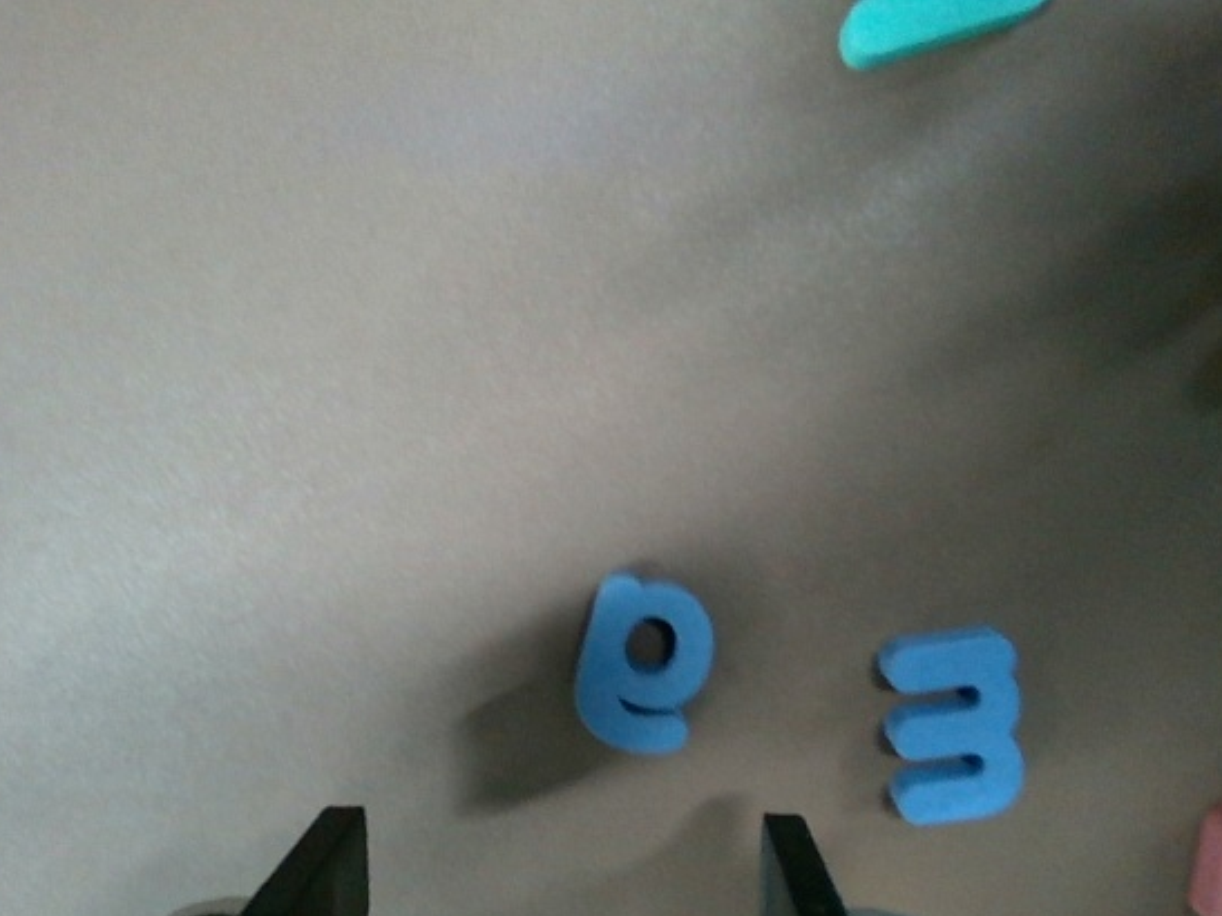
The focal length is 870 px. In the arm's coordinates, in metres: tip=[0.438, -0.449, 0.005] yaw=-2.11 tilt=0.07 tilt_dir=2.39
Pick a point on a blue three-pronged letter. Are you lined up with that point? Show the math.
Blue three-pronged letter: at (952, 724)
Where the gripper would land: (567, 836)
Gap right in the image ≈ 0.076 m
Gap up in the image ≈ 0.025 m
Image right, in the arm's axes = (cos(yaw), sin(yaw)) = (cos(-2.11), sin(-2.11)) = (-0.513, -0.858)
Image up, in the arm's axes = (-sin(yaw), cos(yaw)) = (0.858, -0.513)
Move = gap right * image right + gap up * image up = 0.076 * (-0.513, -0.858) + 0.025 * (0.858, -0.513) = (-0.018, -0.078) m
Target = tip + move = (0.438, -0.449) + (-0.018, -0.078) = (0.420, -0.527) m
Distance to move = sqrt((-0.018)^2 + (-0.078)^2) = 0.080 m
Lined up (within 0.02 m)? 0.080 >= 0.02, so no
